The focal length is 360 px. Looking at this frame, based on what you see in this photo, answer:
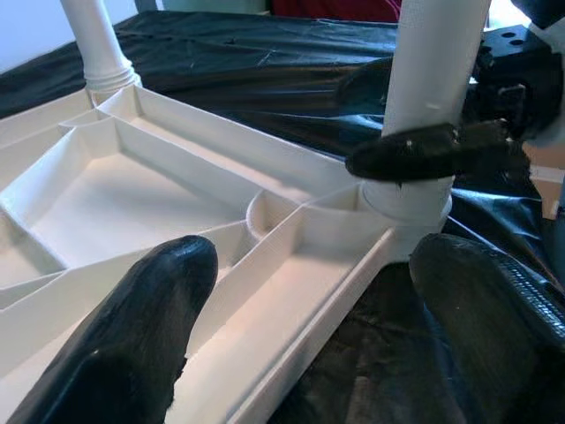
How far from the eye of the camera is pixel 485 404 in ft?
0.231

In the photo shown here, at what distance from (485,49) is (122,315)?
0.168 metres

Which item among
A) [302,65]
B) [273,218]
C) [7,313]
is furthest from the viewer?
[302,65]

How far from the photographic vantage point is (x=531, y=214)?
24.5cm

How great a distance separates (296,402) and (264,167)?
17.0 cm

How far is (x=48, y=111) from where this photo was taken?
0.329m

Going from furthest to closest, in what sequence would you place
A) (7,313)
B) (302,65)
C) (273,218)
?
(302,65)
(273,218)
(7,313)

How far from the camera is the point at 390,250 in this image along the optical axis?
20.8 centimetres

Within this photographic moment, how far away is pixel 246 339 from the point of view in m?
0.172

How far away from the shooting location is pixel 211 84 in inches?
17.06

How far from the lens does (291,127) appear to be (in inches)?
13.27

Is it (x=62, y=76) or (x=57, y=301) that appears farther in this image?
(x=62, y=76)

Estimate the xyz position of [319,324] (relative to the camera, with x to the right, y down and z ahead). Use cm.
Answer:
(1.5, 5.1, 16.5)

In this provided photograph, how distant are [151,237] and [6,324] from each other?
0.291 ft

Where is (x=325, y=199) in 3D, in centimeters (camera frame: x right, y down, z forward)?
(2.3, -0.9, 21.3)

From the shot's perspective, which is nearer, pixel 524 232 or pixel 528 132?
pixel 528 132

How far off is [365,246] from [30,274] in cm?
19.4

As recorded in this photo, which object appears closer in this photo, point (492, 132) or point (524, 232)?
point (492, 132)

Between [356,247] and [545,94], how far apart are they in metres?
0.114

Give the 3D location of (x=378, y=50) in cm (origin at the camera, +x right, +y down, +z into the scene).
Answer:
(12.3, -21.9, 47.6)

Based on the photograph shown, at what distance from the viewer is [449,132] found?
15.8 centimetres

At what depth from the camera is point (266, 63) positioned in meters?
0.467
